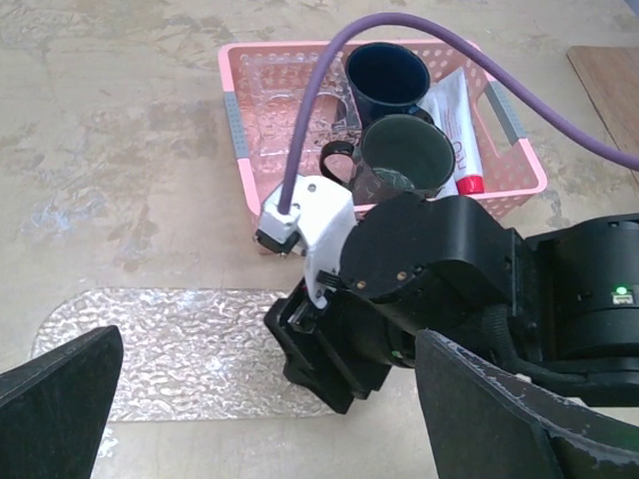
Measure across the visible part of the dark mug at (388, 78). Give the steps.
True span ≈ 8.0 cm
Opposite edges: (353, 89), (426, 68)
Span in pixels = √((426 - 353)² + (89 - 68)²) = 76 px
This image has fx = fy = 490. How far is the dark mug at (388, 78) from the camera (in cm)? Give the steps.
Distance from the camera = focal length · true span / span in pixels = 490 · 8.0 / 76 = 51.6 cm
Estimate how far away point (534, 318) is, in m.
0.24
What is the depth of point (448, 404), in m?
0.12
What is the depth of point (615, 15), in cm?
76.7
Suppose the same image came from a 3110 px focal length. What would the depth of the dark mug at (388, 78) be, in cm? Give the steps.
Distance from the camera = focal length · true span / span in pixels = 3110 · 8.0 / 76 = 327.4 cm
